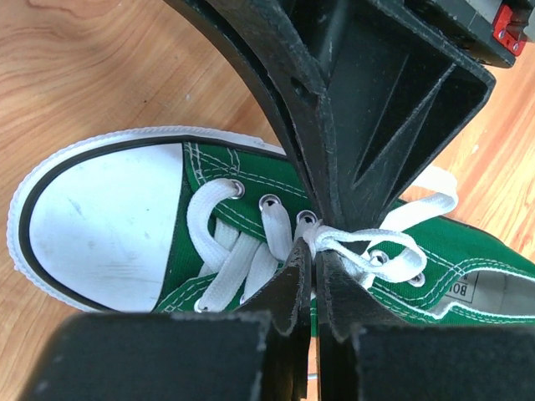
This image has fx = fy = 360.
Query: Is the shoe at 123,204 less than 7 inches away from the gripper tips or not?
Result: yes
